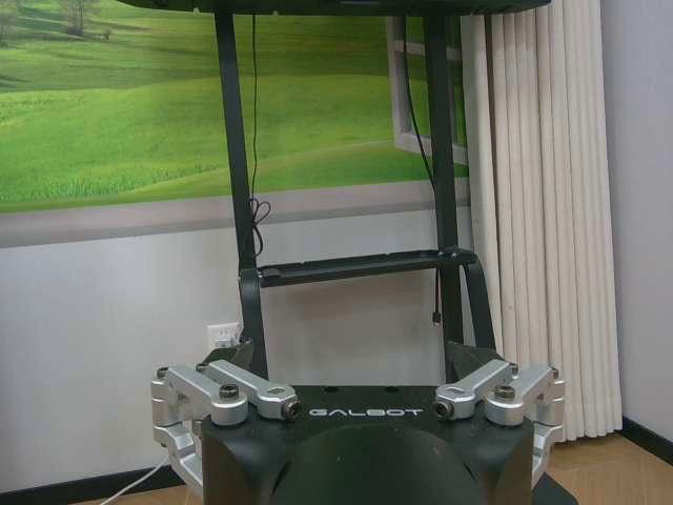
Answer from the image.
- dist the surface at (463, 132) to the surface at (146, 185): 87.5 cm
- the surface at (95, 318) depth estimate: 106.5 cm
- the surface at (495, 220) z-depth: 107.5 cm
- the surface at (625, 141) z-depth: 107.3 cm
